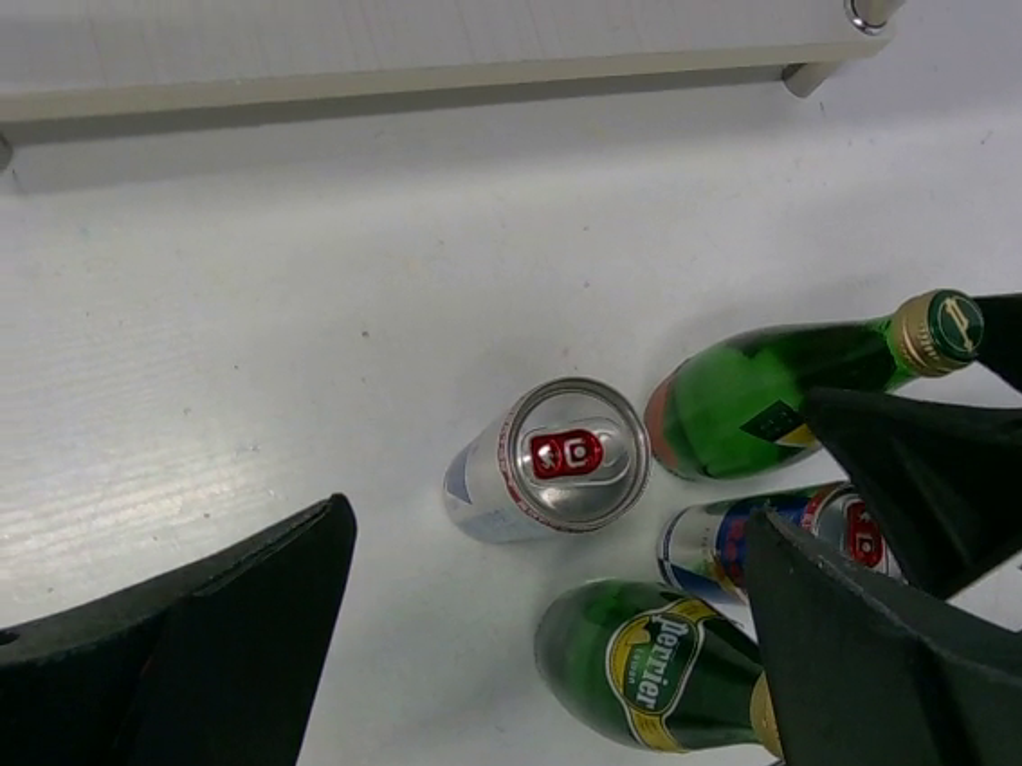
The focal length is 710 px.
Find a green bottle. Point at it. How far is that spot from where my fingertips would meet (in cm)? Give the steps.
Where the fingertips would meet: pixel (545, 521), depth ≈ 14.9 cm
Green bottle: pixel (638, 658), depth ≈ 25.0 cm
Forward = object depth − fingertip depth = 25.0 − 14.9 = 10.1 cm
Right of the fingertips ≈ 2.9 cm
Down from the fingertips ≈ 6.1 cm
Distance = √(forward² + right² + down²) = √(10.1² + 2.9² + 6.1²) = 12.2 cm
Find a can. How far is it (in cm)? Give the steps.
Position in the image: (559, 464)
Edges: (501, 415), (597, 527)
Size in pixels = √((597 − 501)² + (527 − 415)²) = 148 px
Physical size ≈ 4.9 cm
Distance = focal length × physical size ÷ size in pixels = 710 × 4.9 ÷ 148 = 23.5 cm
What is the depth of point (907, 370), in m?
0.240
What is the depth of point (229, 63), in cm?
28.5
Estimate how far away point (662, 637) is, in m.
0.249
